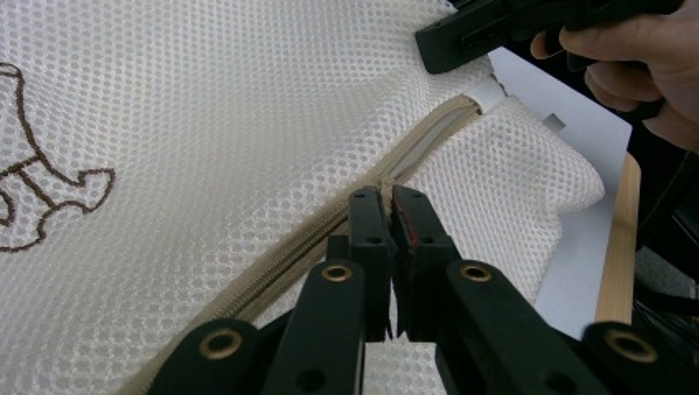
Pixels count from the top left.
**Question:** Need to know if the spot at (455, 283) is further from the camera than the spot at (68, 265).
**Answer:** nope

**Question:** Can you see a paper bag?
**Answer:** nope

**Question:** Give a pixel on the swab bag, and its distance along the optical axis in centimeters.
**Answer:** I can't tell, because I don't see any swab bag.

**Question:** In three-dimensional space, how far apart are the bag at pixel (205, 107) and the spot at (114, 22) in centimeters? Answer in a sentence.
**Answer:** I get 6.6 centimetres.

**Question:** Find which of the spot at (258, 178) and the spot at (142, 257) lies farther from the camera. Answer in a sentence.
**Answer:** The spot at (258, 178) sits farther back.

